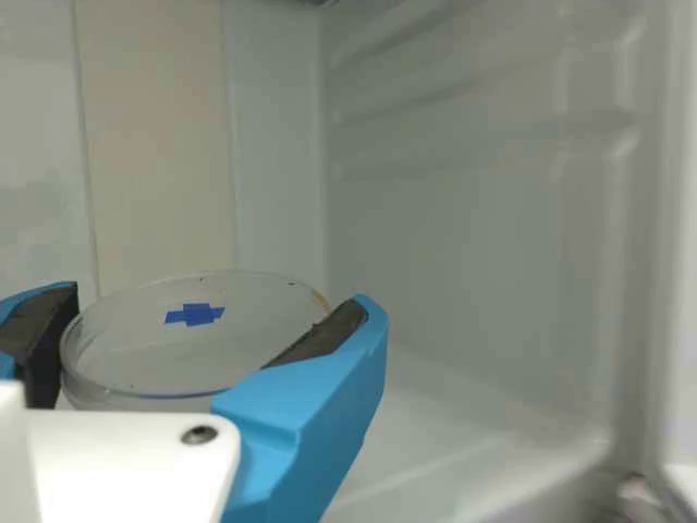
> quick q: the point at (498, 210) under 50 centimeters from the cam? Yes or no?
yes
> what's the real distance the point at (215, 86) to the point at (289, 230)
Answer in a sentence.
Measured point to point, the point at (215, 86) and the point at (289, 230) are 127 millimeters apart.
